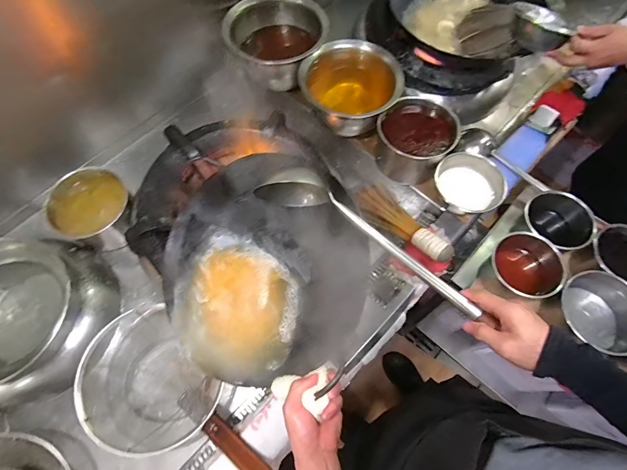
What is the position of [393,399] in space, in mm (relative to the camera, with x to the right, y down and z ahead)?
(326, 669, 1333)

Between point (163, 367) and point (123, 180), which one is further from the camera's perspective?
point (123, 180)

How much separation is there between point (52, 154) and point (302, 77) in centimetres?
86.2

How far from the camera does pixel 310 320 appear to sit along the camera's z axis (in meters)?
0.684

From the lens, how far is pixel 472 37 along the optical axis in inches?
40.71

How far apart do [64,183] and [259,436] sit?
740mm

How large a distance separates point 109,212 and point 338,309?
0.646 meters

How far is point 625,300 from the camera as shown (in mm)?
696

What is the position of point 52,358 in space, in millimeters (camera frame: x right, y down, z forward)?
(-597, 284, 773)

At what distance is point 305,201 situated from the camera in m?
0.626

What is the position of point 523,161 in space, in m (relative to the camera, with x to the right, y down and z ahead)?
(0.639, -0.223, 1.023)

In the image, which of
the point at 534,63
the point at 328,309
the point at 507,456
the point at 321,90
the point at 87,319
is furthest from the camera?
the point at 534,63

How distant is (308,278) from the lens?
70.9 centimetres

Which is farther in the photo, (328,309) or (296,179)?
(328,309)

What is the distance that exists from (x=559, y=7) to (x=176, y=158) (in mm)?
1251

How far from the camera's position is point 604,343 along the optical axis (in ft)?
2.209

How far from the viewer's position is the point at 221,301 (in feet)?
2.269

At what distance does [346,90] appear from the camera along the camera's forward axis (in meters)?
0.962

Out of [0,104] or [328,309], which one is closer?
[328,309]

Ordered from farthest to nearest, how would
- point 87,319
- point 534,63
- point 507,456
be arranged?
point 534,63
point 87,319
point 507,456

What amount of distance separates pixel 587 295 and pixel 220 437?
33.60 inches

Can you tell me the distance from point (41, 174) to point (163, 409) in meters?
0.873

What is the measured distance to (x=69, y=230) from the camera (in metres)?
0.859
